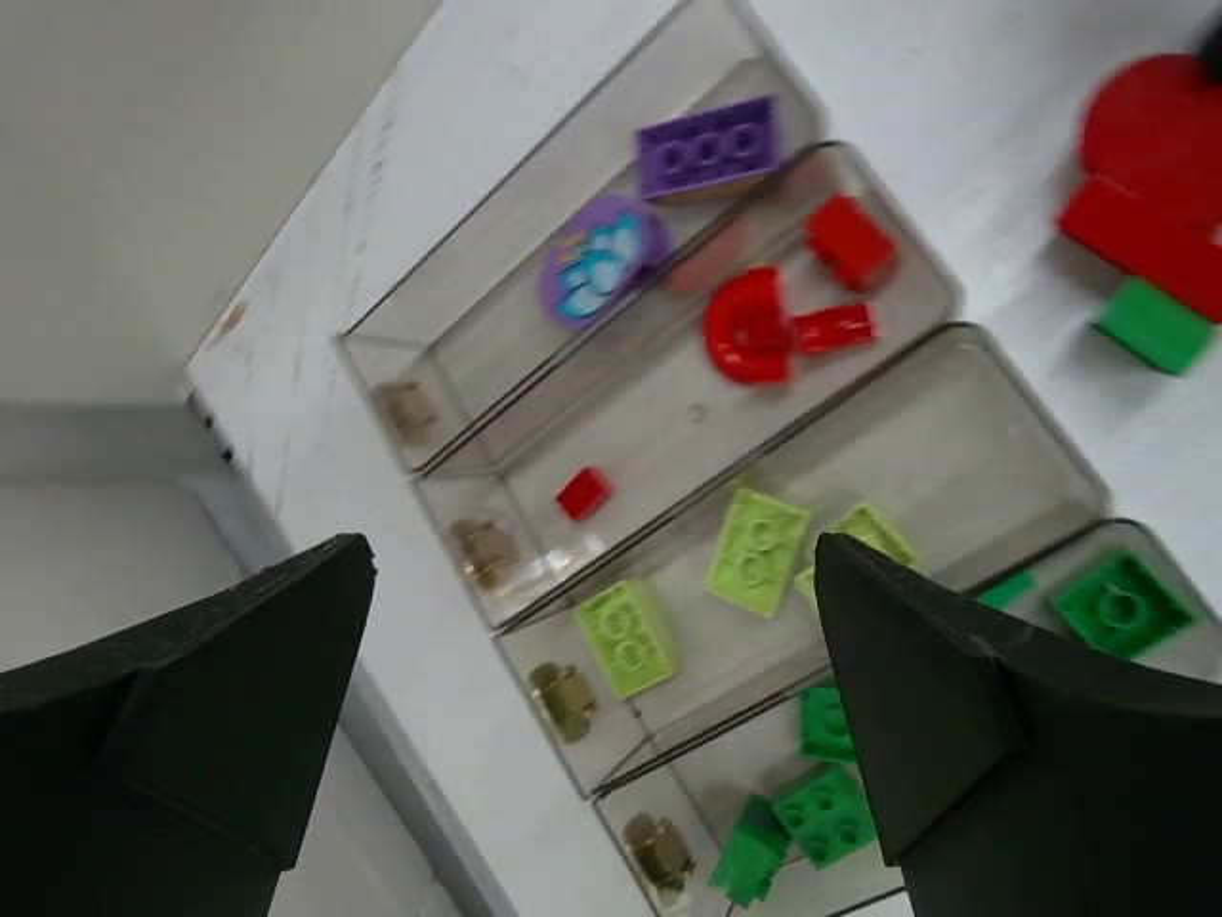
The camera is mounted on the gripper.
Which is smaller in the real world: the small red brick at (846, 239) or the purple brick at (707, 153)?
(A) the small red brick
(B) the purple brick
(A)
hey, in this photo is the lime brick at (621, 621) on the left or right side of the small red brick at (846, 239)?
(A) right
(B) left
(B)
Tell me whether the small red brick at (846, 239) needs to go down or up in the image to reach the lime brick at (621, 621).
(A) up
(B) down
(B)
